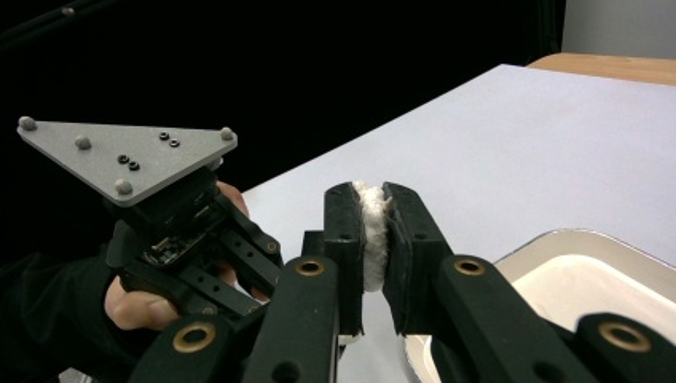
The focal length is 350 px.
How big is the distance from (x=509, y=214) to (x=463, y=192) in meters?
0.06

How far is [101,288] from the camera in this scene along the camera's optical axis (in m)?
0.24

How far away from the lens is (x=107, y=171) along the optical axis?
15.5 centimetres

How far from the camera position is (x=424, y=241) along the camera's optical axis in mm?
77

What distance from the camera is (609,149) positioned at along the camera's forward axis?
0.31 metres

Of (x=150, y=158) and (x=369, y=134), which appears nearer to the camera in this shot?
(x=150, y=158)

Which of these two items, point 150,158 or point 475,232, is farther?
point 475,232

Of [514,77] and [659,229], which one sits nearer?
[659,229]

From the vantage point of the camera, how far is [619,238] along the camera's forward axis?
0.23 m

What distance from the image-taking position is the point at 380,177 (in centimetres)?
41.1

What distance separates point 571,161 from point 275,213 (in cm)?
32.1

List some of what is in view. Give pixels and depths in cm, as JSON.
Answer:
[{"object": "soft white marshmallow", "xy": [370, 240], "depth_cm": 9.6}]

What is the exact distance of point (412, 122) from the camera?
50.4 centimetres

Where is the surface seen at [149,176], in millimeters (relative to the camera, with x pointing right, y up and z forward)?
(-87, 7, 160)

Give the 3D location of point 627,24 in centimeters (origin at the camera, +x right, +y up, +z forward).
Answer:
(70.5, 40.4, 83.8)

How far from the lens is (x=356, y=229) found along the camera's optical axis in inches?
3.29

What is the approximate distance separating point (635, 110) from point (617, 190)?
128 mm

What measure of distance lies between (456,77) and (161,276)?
1083 millimetres
